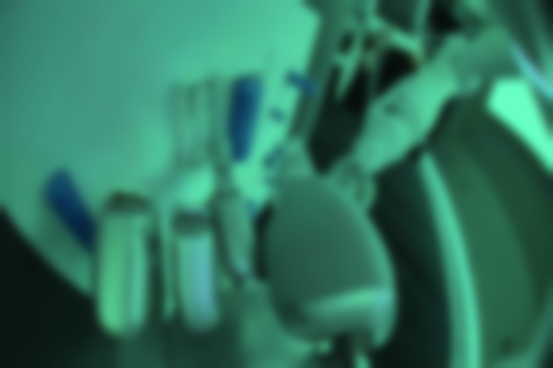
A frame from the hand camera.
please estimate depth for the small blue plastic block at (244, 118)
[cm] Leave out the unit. 12.6
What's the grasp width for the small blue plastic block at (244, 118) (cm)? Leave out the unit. 2.2
